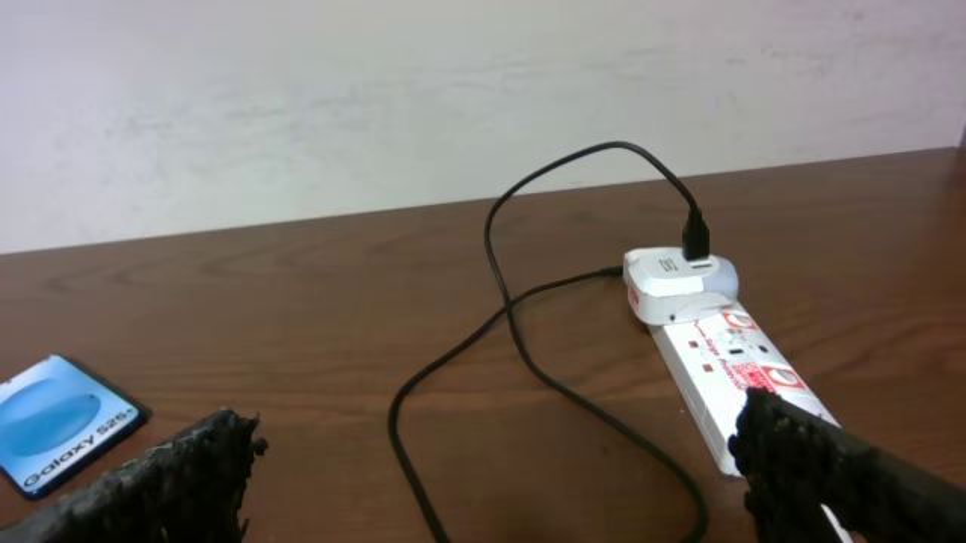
After rotating the image 180 degrees, does the white adapter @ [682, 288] appear to the left of the phone?
yes
Turn this photo 90° to the right: does the phone end up above or below the white adapter?
above
